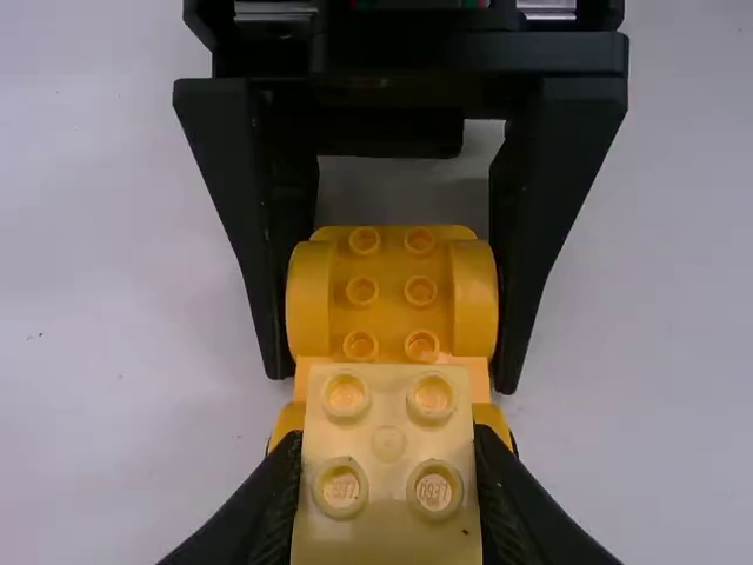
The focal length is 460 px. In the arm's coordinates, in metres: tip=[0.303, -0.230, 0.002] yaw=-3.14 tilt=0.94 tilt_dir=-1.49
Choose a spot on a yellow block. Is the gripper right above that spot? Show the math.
Yellow block: pixel (388, 479)
Spot straight below the gripper: (388, 453)
Gap right in the picture ≈ 0.001 m
Gap up in the picture ≈ -0.006 m
Picture right, in the arm's axes = (cos(yaw), sin(yaw)) = (cos(-3.14), sin(-3.14)) = (-1.000, -0.002)
Picture up, in the arm's axes = (-sin(yaw), cos(yaw)) = (0.002, -1.000)
Move = gap right · picture right + gap up · picture up = 0.001 · (-1.000, -0.002) + (-0.006) · (0.002, -1.000) = (-0.001, 0.006) m
Target = tip + move = (0.303, -0.230) + (-0.001, 0.006) = (0.302, -0.224) m
Distance to move = √((-0.001)² + 0.006²) = 0.006 m
Lined up (within 0.02 m)? 0.006 < 0.02, so yes
